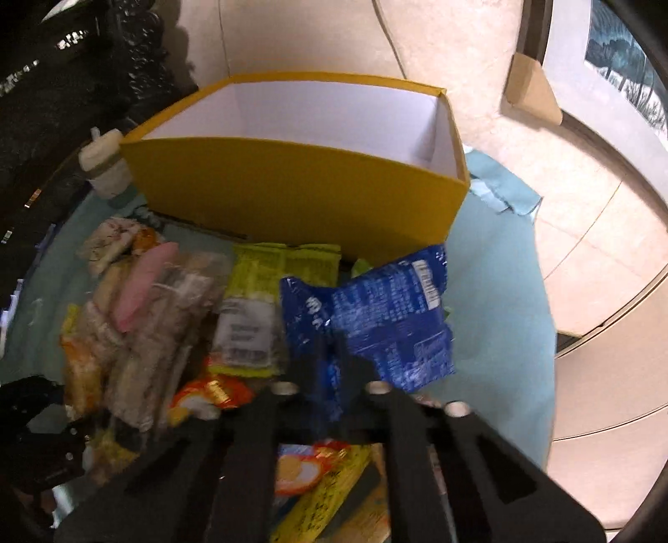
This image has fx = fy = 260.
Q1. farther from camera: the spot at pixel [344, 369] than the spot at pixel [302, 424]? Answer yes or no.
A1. Yes.

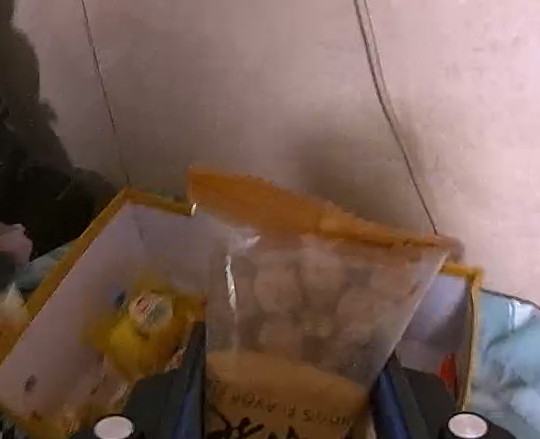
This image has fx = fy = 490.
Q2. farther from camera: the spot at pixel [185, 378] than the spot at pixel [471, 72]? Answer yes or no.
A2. No.

